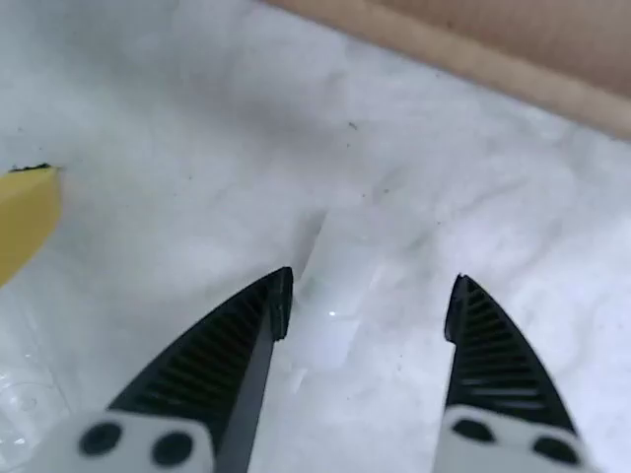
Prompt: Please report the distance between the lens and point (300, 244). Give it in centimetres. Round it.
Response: 14 centimetres.

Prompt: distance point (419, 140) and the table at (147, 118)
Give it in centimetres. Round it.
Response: 8 centimetres.

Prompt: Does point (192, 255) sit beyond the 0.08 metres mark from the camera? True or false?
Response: True.

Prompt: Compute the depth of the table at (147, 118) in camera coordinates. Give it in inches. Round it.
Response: 5 inches.

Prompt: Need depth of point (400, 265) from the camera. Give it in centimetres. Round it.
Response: 14 centimetres.

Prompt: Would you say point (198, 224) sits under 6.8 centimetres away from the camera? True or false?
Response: False.

